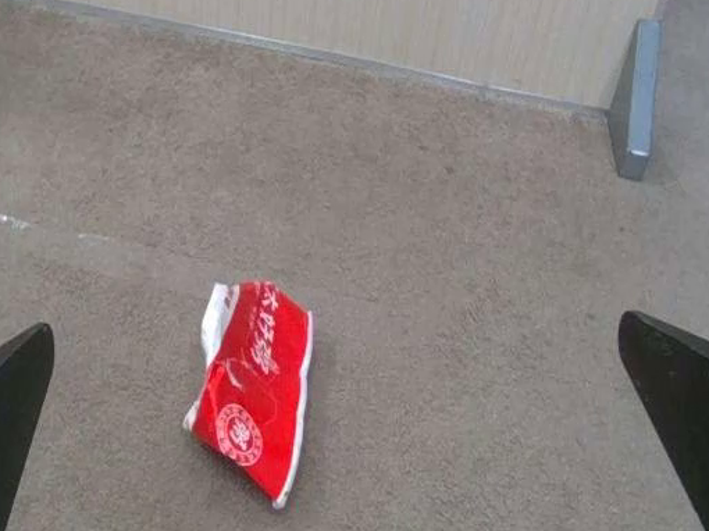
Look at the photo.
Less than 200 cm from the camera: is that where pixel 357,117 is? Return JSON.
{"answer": true}
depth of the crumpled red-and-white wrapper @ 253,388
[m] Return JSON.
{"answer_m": 0.526}
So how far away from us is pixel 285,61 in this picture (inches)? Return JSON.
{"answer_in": 38.3}
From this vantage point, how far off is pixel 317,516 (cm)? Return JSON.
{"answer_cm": 50.8}
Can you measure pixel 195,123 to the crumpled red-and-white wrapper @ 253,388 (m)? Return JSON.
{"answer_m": 0.387}
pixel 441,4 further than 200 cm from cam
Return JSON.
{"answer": false}
